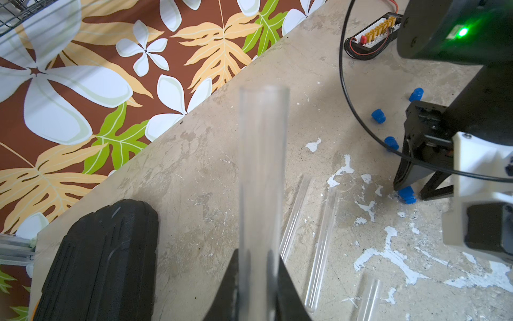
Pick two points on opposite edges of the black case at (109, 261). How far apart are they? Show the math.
Physical size: about 14.7 cm
Endpoints: (54, 258), (155, 264)
Apparent size = sqrt((155 - 54)^2 + (264 - 258)^2) = 101 px
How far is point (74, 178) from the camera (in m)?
0.420
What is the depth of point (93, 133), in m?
0.400
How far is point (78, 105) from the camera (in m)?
0.361
